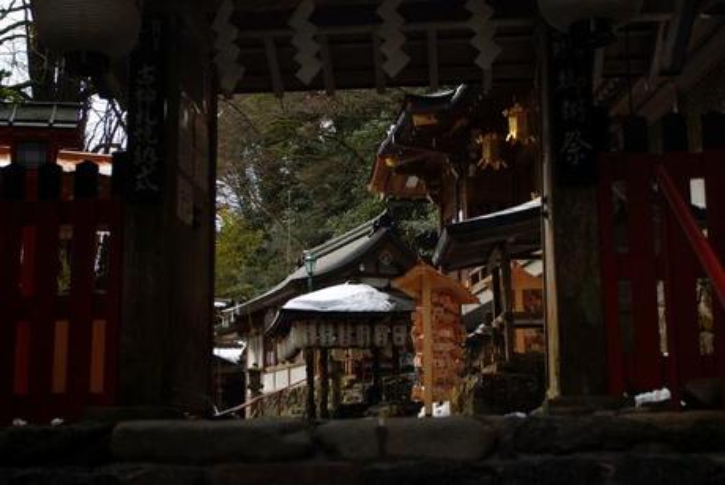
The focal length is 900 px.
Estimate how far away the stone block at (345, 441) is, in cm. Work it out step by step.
Edges: (319, 441), (379, 438)
Physical span ≈ 29.4 cm
Span in the image = √((379 − 319)² + (441 − 438)²) = 60 px
Distance = focal length × physical span ÷ span in the image = 900 × 29.4 ÷ 60 = 441.0 cm
